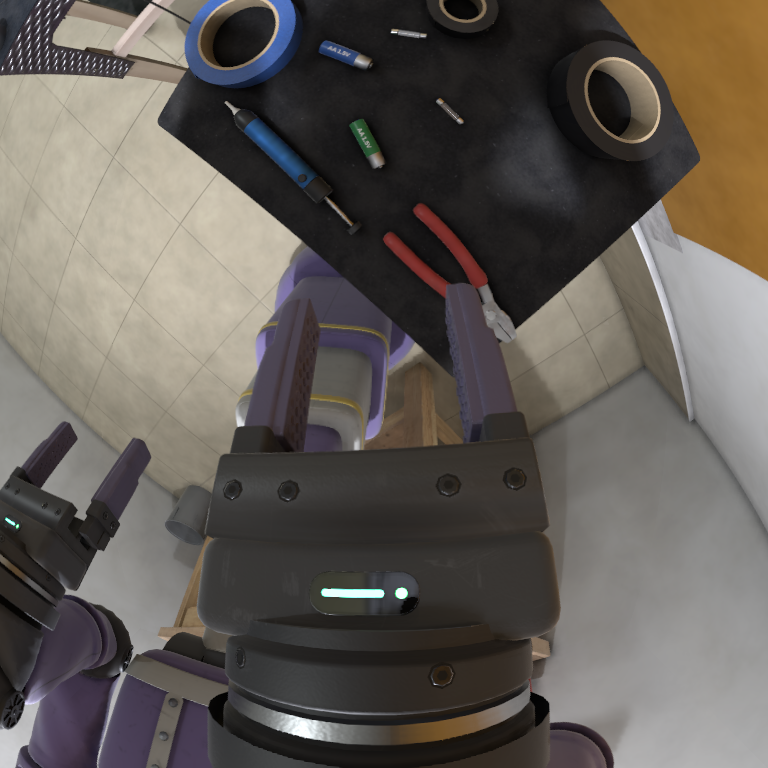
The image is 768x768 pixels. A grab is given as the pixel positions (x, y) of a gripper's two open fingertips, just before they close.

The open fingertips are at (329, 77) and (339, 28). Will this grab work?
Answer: Yes

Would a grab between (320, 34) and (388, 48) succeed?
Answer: No

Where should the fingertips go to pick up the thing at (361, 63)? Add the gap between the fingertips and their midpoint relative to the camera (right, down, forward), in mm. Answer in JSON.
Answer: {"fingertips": [[338, 72], [356, 42]], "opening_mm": 36, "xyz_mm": [-32, -292, 229]}

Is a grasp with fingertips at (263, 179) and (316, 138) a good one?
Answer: Yes

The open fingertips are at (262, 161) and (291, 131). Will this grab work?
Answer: Yes

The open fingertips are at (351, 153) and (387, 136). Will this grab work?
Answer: Yes

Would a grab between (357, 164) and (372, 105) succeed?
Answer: No

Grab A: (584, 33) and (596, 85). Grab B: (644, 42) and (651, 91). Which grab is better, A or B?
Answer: A

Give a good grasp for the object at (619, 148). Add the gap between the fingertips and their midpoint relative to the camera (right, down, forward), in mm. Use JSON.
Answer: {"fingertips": [[616, 126], [628, 168]], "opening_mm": 44, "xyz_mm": [227, -225, 238]}

